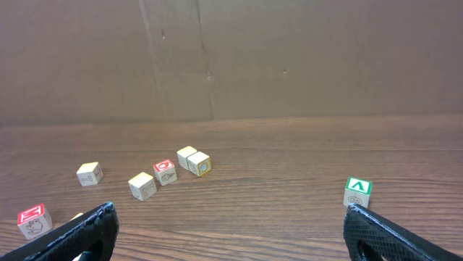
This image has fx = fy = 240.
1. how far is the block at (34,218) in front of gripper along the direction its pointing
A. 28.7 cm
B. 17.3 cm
B
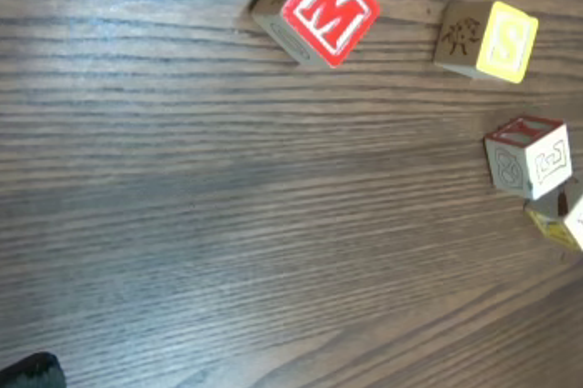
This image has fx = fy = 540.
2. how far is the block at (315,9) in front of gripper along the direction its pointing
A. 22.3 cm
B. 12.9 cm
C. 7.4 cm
B
